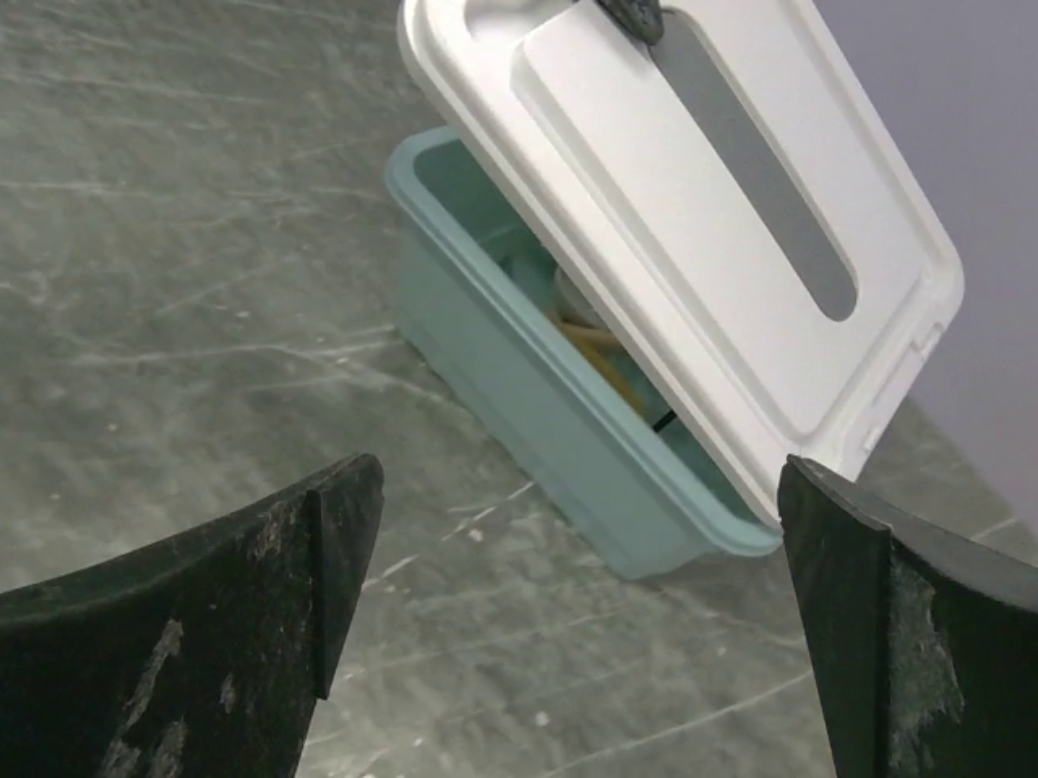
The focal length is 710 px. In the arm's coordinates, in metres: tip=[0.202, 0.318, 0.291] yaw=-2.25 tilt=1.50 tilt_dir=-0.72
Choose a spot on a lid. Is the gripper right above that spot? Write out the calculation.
Lid: at (691, 161)
Where the gripper would land: (379, 714)
Gap right in the image ≈ 0.064 m
Gap up in the image ≈ 0.188 m
Image right, in the arm's axes = (cos(yaw), sin(yaw)) = (cos(-2.25), sin(-2.25)) = (-0.628, -0.778)
Image up, in the arm's axes = (-sin(yaw), cos(yaw)) = (0.778, -0.628)
Move = gap right × image right + gap up × image up = 0.064 × (-0.628, -0.778) + 0.188 × (0.778, -0.628) = (0.106, -0.168) m
Target = tip + move = (0.202, 0.318) + (0.106, -0.168) = (0.308, 0.150) m
Length of the move = √(0.106² + (-0.168)²) = 0.199 m
Lined up (within 0.02 m)? 0.199 ≥ 0.02, so no
